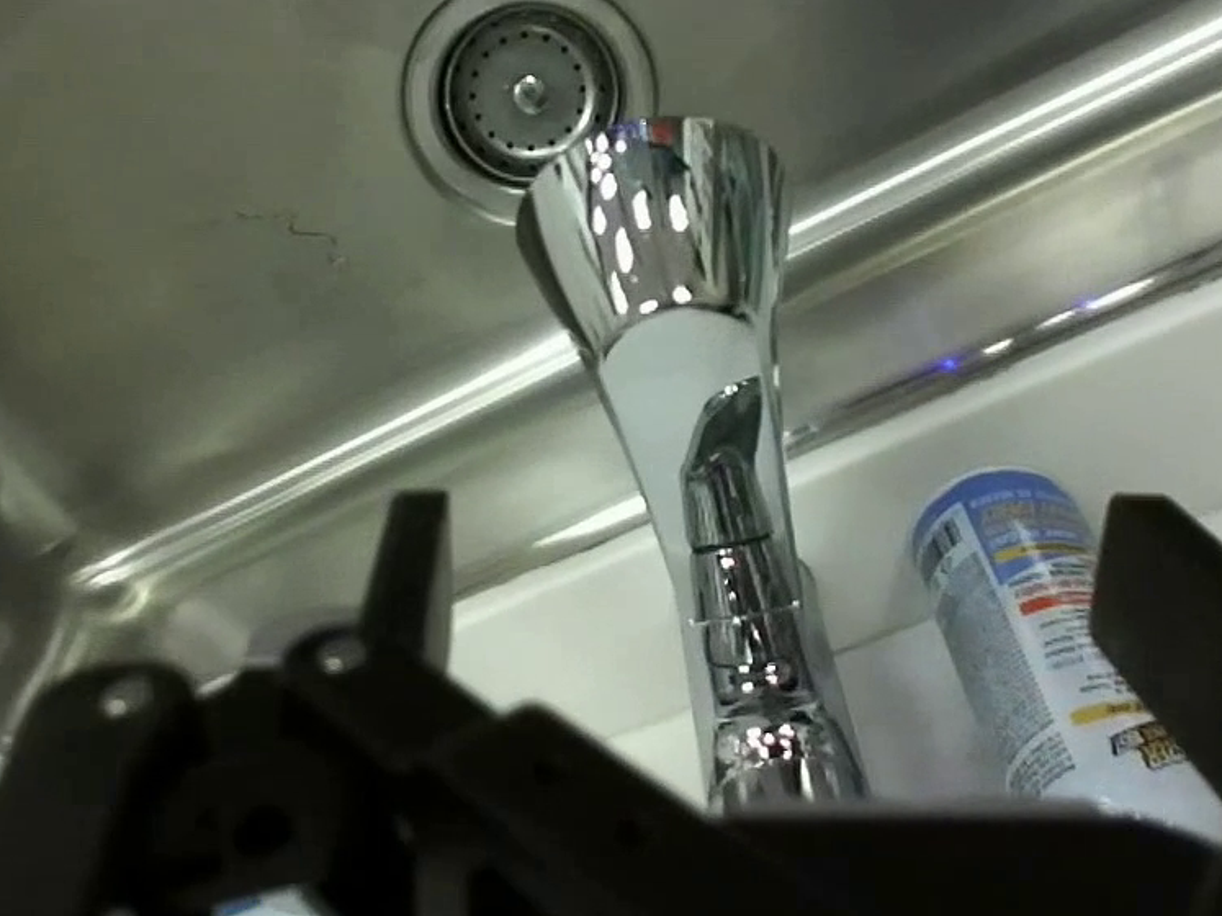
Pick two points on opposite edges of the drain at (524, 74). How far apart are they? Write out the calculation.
Actual span ≈ 11.1 cm
Endpoints: (419, 157), (613, 6)
Apparent span = √((613 − 419)² + (157 − 6)²) = 246 px
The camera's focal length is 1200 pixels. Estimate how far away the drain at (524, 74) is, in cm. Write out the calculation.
Depth = focal length × actual span ÷ apparent span = 1200 × 11.1 ÷ 246 = 54.1 cm
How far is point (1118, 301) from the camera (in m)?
0.45
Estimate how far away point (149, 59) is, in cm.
53.0
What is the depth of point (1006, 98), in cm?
52.2
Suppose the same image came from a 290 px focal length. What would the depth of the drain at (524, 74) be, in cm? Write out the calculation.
Depth = focal length × actual span ÷ apparent span = 290 × 11.1 ÷ 246 = 13.1 cm
